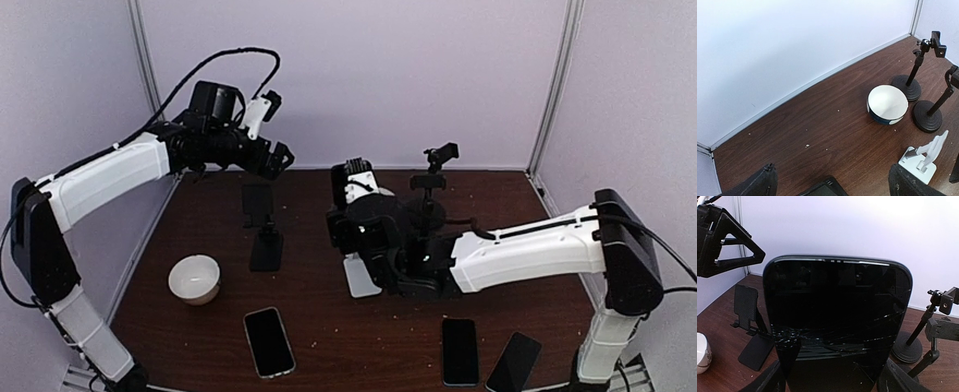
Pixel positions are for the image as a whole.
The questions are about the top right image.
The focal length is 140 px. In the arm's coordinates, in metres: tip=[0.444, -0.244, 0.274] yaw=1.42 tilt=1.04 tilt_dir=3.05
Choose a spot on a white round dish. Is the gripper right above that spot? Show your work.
White round dish: pixel (887, 104)
Spot straight below the gripper: (844, 183)
Error right in the picture: about 0.135 m
Error up in the picture: about 0.207 m
Picture right, in the arm's axes = (cos(yaw), sin(yaw)) = (cos(1.42), sin(1.42)) = (0.150, 0.989)
Picture up, in the arm's axes = (-sin(yaw), cos(yaw)) = (-0.989, 0.150)
Move = error right * picture right + error up * picture up = 0.135 * (0.150, 0.989) + 0.207 * (-0.989, 0.150) = (-0.184, 0.165) m
Goal = tip + move = (0.444, -0.244) + (-0.184, 0.165) = (0.260, -0.079) m
Distance to move = sqrt((-0.184)^2 + 0.165^2) = 0.247 m
Lined up (within 0.02 m)? 0.247 >= 0.02, so no
